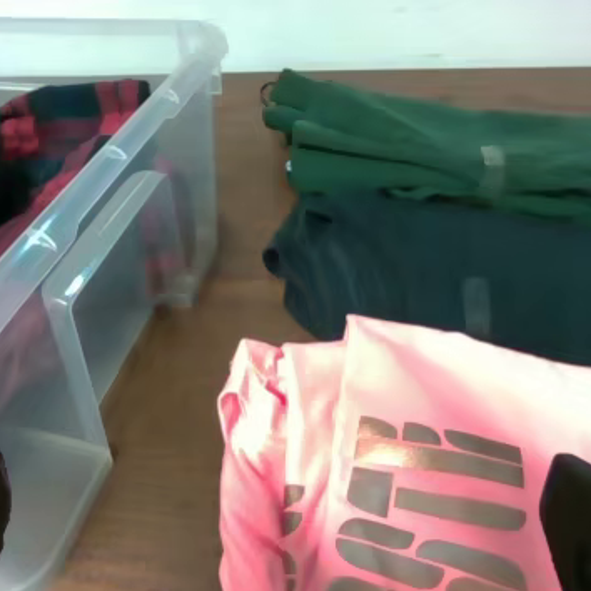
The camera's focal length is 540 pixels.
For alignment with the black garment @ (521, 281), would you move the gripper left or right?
Easy: right.
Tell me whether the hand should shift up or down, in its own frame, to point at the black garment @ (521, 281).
It's down in the gripper's frame.
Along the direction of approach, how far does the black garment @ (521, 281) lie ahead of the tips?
About 7.5 in.
